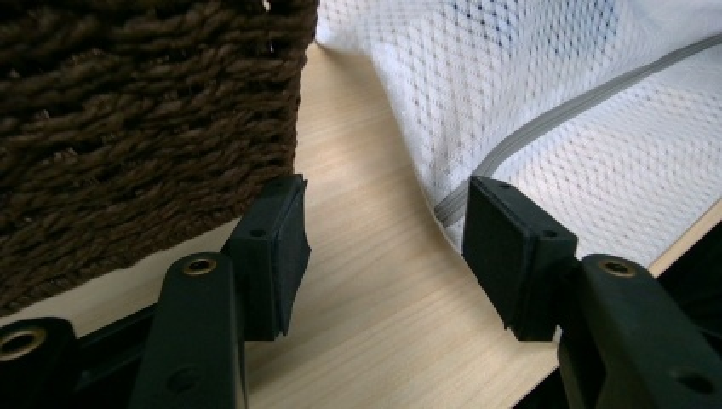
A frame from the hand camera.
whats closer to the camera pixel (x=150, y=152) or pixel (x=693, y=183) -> Pixel (x=150, y=152) is the nearer one.
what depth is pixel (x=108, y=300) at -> It's about 127 mm away.
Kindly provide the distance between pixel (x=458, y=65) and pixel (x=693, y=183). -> About 171 mm.
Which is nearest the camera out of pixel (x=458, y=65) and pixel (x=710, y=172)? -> Going with pixel (x=458, y=65).
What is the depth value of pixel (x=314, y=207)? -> Pixel (x=314, y=207) sits about 160 mm away.
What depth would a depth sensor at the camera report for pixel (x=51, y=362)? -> 54 mm or so.
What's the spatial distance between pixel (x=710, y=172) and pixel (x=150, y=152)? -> They're about 297 mm apart.
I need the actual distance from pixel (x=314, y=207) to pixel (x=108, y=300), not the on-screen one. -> I get 82 mm.
